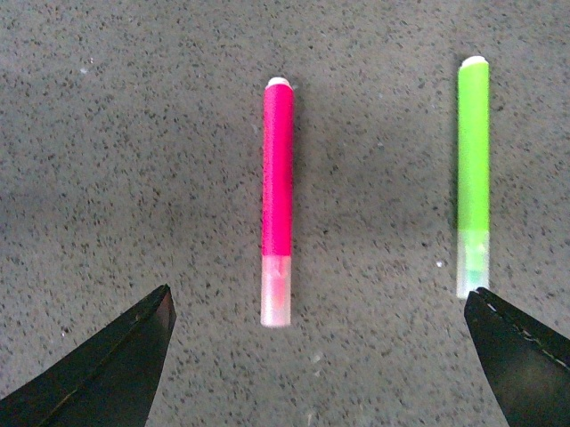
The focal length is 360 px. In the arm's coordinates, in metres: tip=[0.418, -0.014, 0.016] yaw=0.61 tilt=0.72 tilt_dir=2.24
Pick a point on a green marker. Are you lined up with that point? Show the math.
Green marker: at (474, 70)
Where the gripper would land, going straight down: (306, 293)
Offset right in the picture ≈ 0.087 m
Offset up in the picture ≈ 0.115 m
Picture right, in the arm's axes = (cos(yaw), sin(yaw)) = (cos(0.61), sin(0.61)) = (0.820, 0.573)
Picture up, in the arm's axes = (-sin(yaw), cos(yaw)) = (-0.573, 0.820)
Move = offset right × picture right + offset up × picture up = 0.087 × (0.820, 0.573) + 0.115 × (-0.573, 0.820) = (0.005, 0.144) m
New position = tip + move = (0.418, -0.014) + (0.005, 0.144) = (0.423, 0.130) m
Distance to move = √(0.005² + 0.144²) = 0.144 m
Lined up (within 0.02 m)? 0.144 ≥ 0.02, so no
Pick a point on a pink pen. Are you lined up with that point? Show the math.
Pink pen: at (278, 100)
Where the gripper would land, going straight down: (306, 293)
Offset right in the picture ≈ -0.016 m
Offset up in the picture ≈ 0.098 m
Picture right, in the arm's axes = (cos(yaw), sin(yaw)) = (cos(0.61), sin(0.61)) = (0.820, 0.573)
Picture up, in the arm's axes = (-sin(yaw), cos(yaw)) = (-0.573, 0.820)
Move = offset right × picture right + offset up × picture up = -0.016 × (0.820, 0.573) + 0.098 × (-0.573, 0.820) = (-0.069, 0.071) m
New position = tip + move = (0.418, -0.014) + (-0.069, 0.071) = (0.349, 0.057) m
Distance to move = √((-0.069)² + 0.071²) = 0.099 m
Lined up (within 0.02 m)? 0.099 ≥ 0.02, so no
